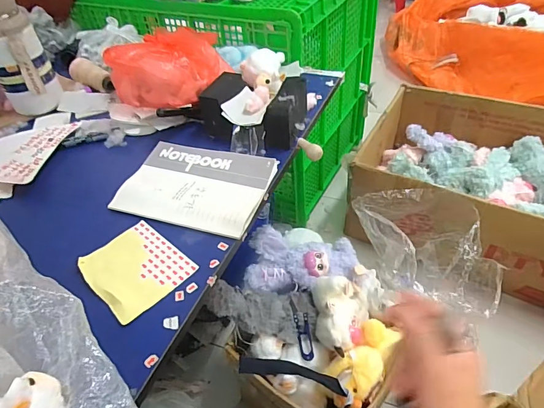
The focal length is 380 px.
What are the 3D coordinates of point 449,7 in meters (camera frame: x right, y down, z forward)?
(0.944, -1.042, 2.007)

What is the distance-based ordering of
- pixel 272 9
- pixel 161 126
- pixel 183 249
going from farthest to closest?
1. pixel 272 9
2. pixel 161 126
3. pixel 183 249

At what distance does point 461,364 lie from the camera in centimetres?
27.6

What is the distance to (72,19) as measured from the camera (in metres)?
1.024

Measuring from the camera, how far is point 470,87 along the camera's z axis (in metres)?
1.581

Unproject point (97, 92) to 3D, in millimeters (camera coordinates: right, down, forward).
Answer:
(-355, -226, 768)

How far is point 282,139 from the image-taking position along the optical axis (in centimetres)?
58.4

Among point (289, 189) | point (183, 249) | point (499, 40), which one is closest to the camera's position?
point (183, 249)

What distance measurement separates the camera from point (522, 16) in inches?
69.77

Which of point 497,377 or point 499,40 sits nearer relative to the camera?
point 497,377

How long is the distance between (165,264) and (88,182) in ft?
0.848

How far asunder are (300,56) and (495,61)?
1229 mm

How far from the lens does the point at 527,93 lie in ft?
4.829

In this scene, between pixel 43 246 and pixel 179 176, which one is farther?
pixel 179 176

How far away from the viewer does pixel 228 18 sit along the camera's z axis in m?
0.826

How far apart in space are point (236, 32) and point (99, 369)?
2.450ft

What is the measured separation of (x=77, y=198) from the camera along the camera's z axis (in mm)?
589

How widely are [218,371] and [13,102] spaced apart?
0.717 meters

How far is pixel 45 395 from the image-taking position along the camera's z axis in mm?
285

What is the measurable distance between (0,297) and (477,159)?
3.799 feet

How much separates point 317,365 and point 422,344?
40.0cm

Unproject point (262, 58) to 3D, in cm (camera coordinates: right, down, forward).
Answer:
(-1.8, -27.8, 72.3)

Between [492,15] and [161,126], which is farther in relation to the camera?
[492,15]
